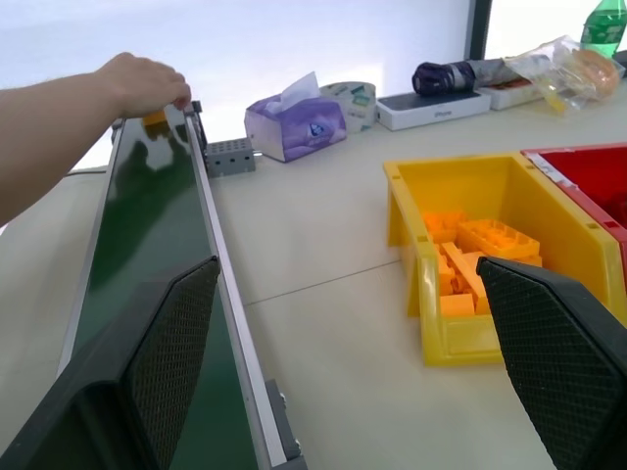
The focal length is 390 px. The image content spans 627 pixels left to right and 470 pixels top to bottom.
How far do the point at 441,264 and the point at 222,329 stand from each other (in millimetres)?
169

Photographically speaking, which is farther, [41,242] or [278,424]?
[41,242]

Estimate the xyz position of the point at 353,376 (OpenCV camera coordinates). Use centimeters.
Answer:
(2.6, 9.0, 24.9)

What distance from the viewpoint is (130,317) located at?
0.223 ft

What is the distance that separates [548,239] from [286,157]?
1.144 ft

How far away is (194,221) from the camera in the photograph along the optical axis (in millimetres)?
292

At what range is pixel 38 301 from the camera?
34.1cm

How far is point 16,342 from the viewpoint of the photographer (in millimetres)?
304

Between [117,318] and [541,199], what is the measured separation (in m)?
0.303

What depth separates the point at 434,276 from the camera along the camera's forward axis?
23.0 centimetres

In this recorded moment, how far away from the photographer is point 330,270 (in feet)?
1.129

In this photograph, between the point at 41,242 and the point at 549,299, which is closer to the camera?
the point at 549,299

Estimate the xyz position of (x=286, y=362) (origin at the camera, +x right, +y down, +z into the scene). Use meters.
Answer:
(-0.018, 0.086, 0.265)

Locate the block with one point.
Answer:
[154, 119]

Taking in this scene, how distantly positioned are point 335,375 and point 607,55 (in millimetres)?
771

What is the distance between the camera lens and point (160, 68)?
1.534 feet

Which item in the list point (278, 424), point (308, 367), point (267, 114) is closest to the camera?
point (278, 424)

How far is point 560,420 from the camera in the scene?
0.231ft
